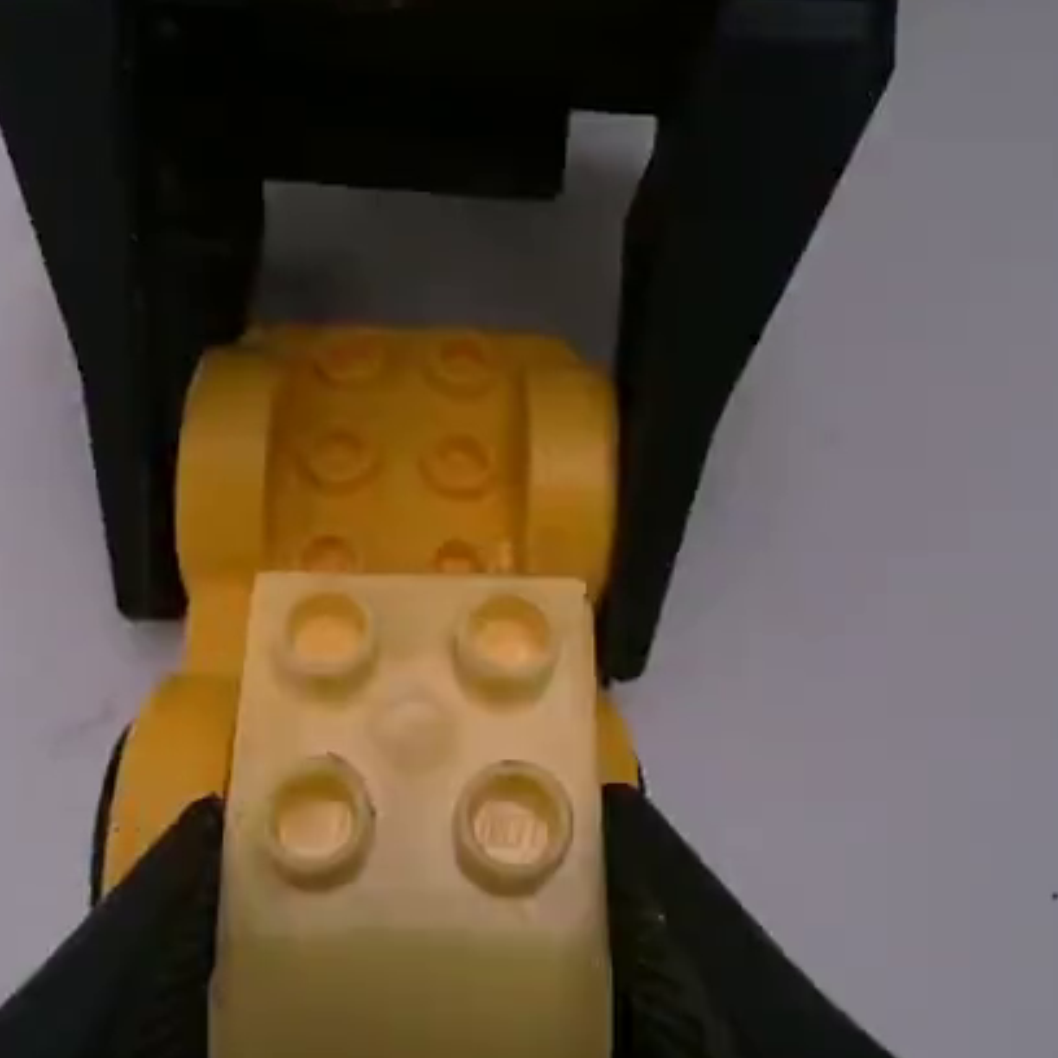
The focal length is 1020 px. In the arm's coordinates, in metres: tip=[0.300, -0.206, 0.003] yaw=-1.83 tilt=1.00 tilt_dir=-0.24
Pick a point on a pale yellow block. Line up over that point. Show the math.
Pale yellow block: at (416, 717)
Where the gripper would land: (416, 846)
Gap right in the image: about 0.000 m
Gap up in the image: about 0.009 m
Image right, in the arm's axes = (cos(yaw), sin(yaw)) = (cos(-1.83), sin(-1.83)) = (-0.256, -0.967)
Image up, in the arm's axes = (-sin(yaw), cos(yaw)) = (0.967, -0.256)
Move = gap right * image right + gap up * image up = 0.000 * (-0.256, -0.967) + 0.009 * (0.967, -0.256) = (0.009, -0.002) m
Goal = tip + move = (0.300, -0.206) + (0.009, -0.002) = (0.309, -0.208) m
Length of the move = sqrt(0.009^2 + (-0.002)^2) = 0.009 m
Lined up already (within 0.02 m)? 0.009 < 0.02, so yes
